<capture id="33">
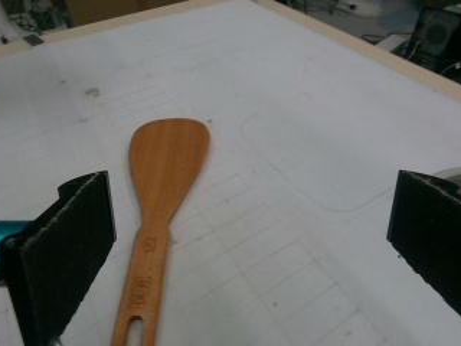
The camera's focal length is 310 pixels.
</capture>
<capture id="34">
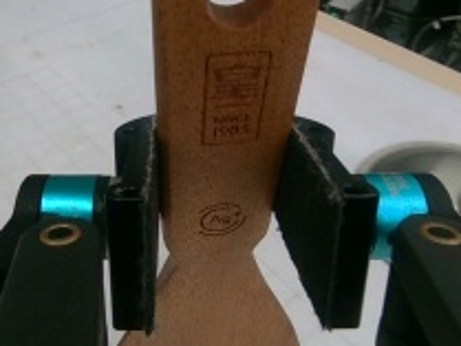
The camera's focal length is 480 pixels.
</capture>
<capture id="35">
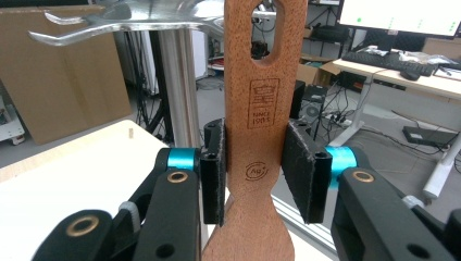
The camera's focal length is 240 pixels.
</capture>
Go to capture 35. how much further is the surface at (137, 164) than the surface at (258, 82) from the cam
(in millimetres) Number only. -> 522
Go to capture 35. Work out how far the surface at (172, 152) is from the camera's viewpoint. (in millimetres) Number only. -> 85
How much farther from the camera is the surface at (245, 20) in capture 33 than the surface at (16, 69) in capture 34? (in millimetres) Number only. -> 83
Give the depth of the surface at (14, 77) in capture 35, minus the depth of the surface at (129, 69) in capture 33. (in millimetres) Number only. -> 1080
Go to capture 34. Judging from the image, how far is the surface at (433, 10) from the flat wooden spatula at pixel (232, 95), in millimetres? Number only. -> 1787
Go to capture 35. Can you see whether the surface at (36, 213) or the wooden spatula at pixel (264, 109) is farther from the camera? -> surface at (36, 213)
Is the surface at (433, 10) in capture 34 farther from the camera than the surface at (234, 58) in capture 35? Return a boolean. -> True
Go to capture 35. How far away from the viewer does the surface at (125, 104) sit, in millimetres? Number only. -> 2034
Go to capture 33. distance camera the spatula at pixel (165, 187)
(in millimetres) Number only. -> 260
